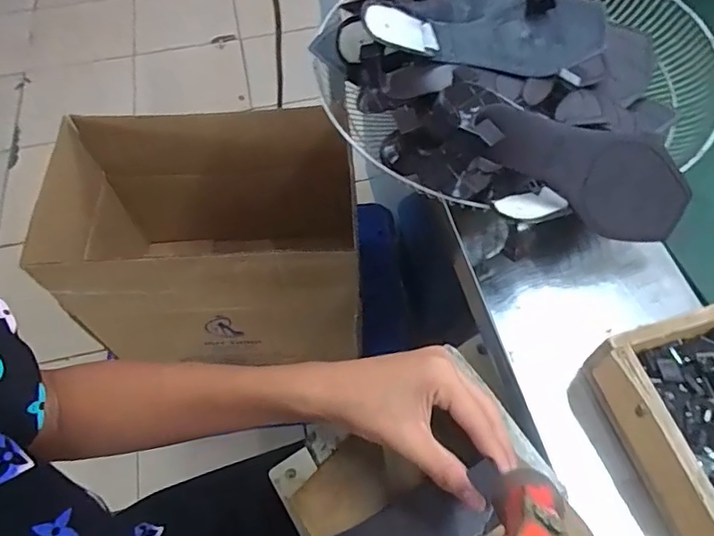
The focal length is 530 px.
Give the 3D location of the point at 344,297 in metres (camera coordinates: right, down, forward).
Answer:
(-0.020, 0.045, 0.814)

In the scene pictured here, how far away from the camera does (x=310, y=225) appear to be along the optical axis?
110.2 centimetres

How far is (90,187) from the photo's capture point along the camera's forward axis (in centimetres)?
101.0

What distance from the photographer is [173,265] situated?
0.717 m

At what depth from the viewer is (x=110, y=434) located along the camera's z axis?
416 millimetres

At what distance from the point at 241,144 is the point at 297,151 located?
0.319ft

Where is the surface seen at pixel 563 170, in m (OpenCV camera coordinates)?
(0.172, -0.081, 0.443)

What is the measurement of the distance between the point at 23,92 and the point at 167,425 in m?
1.996

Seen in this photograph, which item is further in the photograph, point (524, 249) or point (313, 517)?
point (524, 249)

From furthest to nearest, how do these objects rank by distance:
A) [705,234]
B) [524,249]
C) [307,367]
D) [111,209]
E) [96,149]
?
[111,209]
[96,149]
[705,234]
[524,249]
[307,367]

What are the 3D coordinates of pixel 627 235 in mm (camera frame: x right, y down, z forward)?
(247, -30, 486)

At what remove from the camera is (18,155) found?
5.935 feet

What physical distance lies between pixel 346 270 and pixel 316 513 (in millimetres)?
398

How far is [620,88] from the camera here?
1.972ft

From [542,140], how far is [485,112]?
52 mm

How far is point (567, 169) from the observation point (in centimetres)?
44.2

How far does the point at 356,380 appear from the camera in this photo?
14.52 inches

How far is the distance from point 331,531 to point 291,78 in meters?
0.872

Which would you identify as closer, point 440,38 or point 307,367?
point 307,367

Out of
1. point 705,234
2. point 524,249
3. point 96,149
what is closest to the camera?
point 524,249

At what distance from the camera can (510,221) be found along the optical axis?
17.61 inches

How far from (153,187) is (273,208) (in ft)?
0.747
